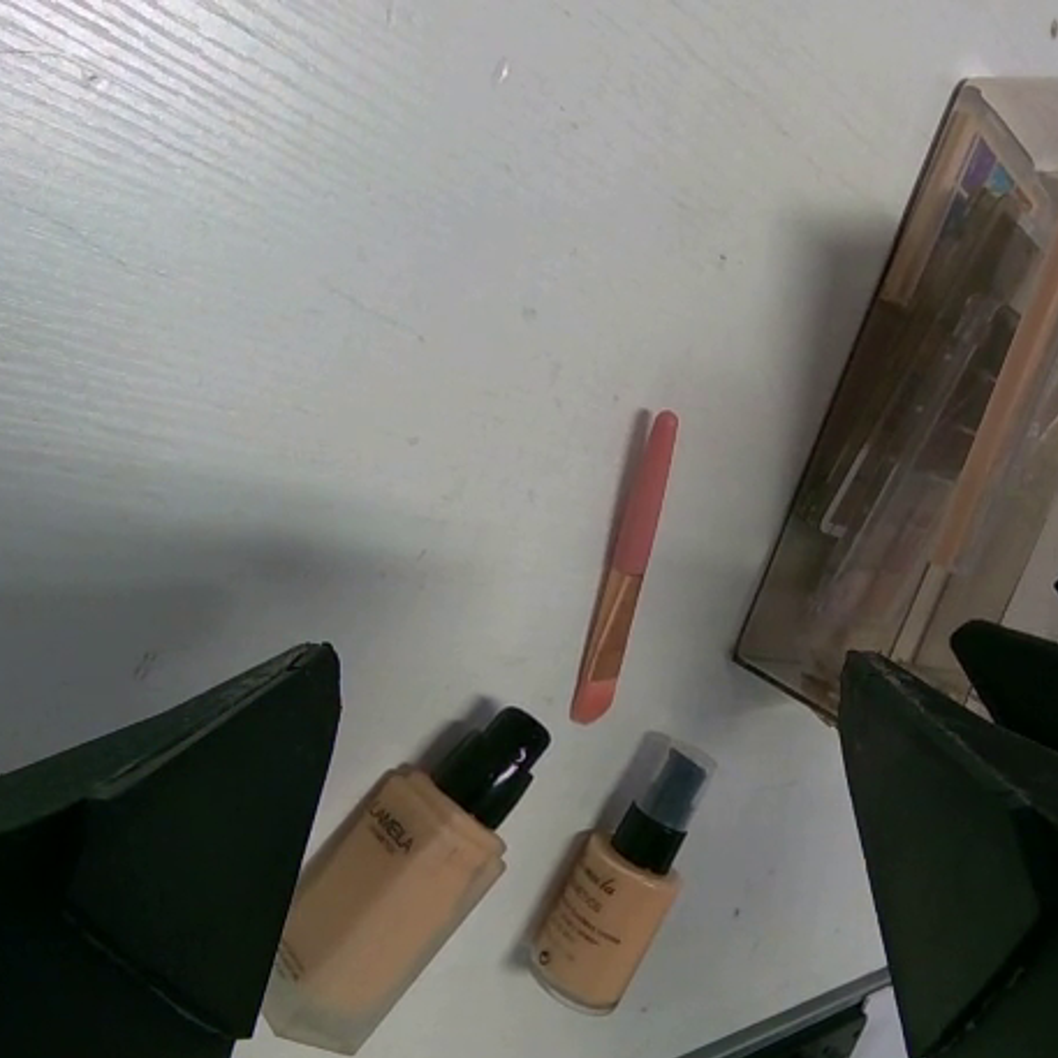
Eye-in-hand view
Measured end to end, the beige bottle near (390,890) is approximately 101mm.
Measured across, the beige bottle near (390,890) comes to 40mm.
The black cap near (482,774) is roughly 30mm across.
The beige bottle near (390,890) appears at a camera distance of 235mm.
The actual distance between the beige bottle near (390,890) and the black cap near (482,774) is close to 38mm.
